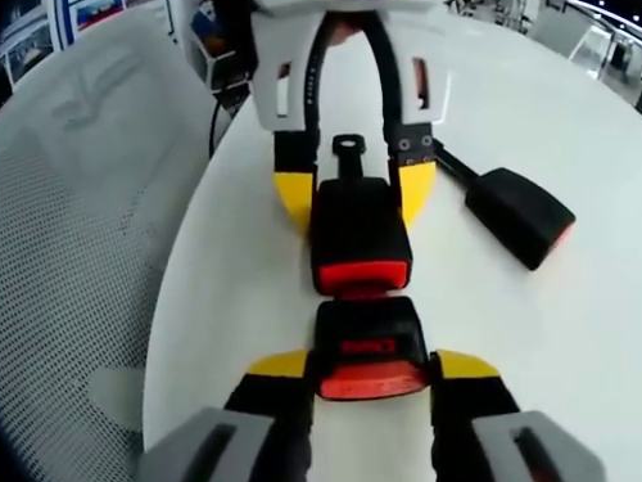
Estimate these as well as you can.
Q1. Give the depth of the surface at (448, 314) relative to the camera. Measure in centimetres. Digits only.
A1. 13.1

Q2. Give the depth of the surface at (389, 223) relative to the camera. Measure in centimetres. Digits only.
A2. 13.8

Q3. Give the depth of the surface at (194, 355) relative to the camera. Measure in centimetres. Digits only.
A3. 13.4

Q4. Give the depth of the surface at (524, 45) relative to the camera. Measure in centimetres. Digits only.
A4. 60.2

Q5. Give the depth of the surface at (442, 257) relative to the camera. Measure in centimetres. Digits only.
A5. 15.1

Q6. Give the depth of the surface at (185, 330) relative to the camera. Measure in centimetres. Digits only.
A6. 14.3

